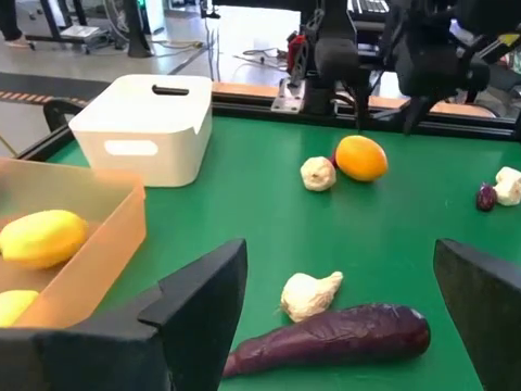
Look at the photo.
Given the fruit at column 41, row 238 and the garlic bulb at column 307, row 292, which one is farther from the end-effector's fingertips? the fruit
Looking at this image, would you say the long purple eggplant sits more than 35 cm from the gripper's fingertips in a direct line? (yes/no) no
